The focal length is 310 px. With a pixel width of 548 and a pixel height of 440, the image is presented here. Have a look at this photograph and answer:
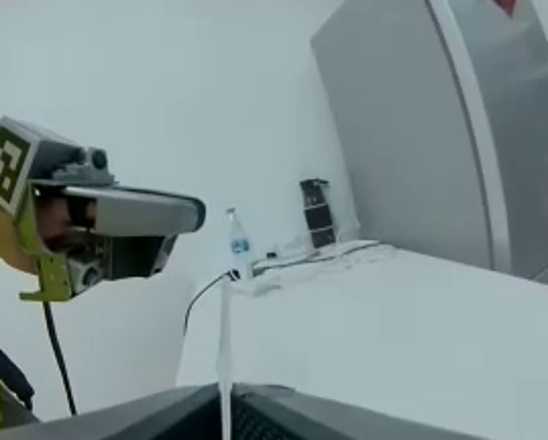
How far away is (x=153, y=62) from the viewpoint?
40.60 inches

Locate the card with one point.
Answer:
[227, 326]

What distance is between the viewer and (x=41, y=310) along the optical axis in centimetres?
99.1

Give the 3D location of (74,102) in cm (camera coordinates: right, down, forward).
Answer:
(-74.5, -46.2, 98.8)

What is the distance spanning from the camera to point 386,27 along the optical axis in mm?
710

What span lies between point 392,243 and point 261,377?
67.5 cm

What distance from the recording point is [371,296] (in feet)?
1.979

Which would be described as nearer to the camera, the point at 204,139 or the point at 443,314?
the point at 443,314

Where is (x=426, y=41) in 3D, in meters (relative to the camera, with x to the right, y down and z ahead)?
(0.349, -0.396, 0.619)

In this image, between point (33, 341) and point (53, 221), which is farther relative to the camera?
point (33, 341)

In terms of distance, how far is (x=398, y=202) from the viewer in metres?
0.883

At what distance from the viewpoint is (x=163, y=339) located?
41.78 inches

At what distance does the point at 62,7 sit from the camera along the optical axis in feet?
3.147

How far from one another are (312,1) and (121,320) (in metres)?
1.477

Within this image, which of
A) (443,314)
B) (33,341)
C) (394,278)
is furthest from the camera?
(33,341)

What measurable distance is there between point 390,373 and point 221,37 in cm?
118.4

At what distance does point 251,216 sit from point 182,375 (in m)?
0.697

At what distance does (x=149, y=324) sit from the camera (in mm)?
1051
